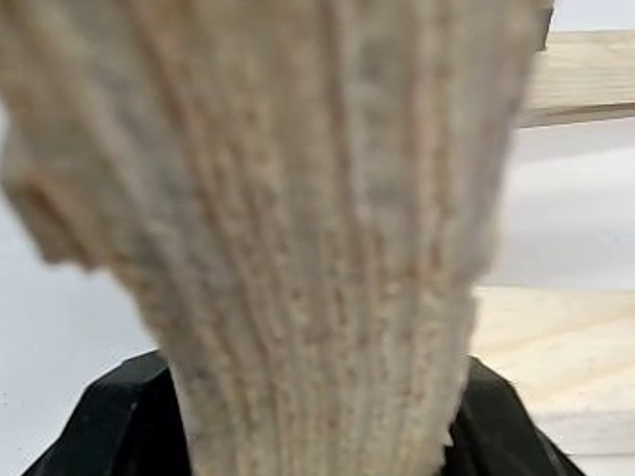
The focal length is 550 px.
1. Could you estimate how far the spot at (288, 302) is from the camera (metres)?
0.052 metres
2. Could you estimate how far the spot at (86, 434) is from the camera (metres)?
0.061 metres
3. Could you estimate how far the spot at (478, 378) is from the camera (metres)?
0.071 metres
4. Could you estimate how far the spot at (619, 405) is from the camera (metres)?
0.119 metres
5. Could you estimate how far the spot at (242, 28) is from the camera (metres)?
0.040 metres
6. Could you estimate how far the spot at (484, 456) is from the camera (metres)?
0.059 metres
